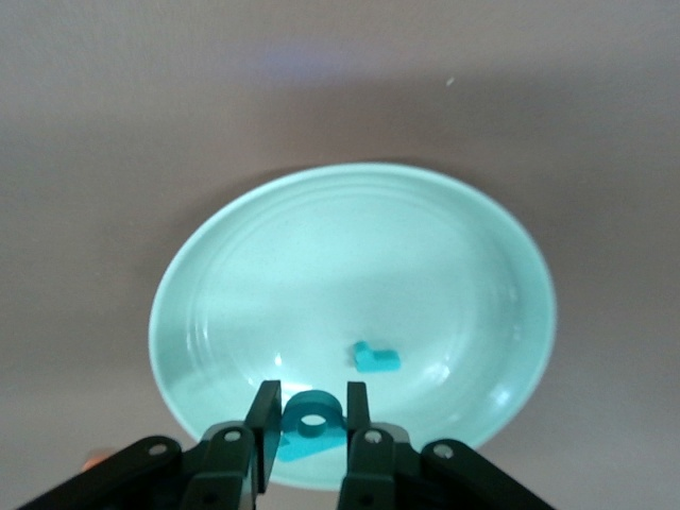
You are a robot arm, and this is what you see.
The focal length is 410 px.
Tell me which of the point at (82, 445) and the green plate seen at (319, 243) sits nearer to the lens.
the green plate seen at (319, 243)
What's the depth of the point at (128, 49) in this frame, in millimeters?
approx. 161 millimeters
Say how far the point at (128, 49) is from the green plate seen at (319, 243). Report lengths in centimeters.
approx. 11.3 centimeters
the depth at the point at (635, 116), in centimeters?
approx. 18.5 centimeters
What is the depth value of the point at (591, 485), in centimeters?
approx. 30.9 centimeters
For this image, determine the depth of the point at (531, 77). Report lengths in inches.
approx. 6.9 inches
